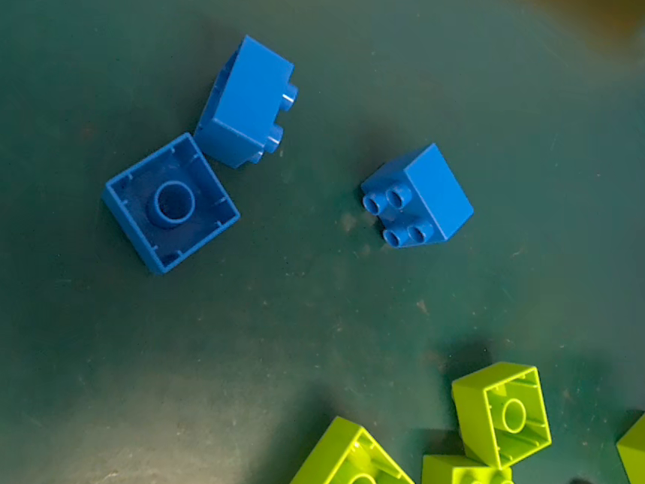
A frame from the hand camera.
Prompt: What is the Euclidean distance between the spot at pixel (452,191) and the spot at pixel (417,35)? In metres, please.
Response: It's about 0.082 m.

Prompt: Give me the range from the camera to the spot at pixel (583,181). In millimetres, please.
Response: The depth is 285 mm.

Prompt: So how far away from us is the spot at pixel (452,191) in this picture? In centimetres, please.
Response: Its depth is about 20.0 cm.

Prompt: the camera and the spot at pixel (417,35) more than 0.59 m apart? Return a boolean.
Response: False

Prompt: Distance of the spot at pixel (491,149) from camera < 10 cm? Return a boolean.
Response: False

